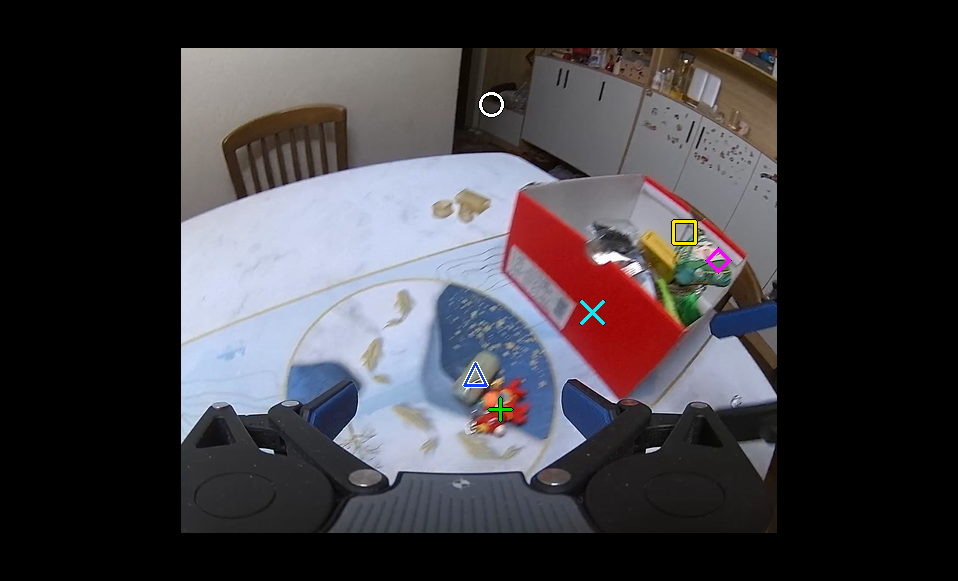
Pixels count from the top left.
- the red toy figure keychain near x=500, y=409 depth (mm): 249
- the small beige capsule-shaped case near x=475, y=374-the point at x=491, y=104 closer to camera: small beige capsule-shaped case near x=475, y=374
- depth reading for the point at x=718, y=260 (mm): 322
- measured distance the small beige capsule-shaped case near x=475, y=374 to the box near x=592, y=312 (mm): 121
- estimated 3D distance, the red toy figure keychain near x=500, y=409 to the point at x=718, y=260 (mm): 325
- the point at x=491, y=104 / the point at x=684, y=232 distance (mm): 2869
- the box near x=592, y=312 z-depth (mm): 284
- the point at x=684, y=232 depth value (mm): 421
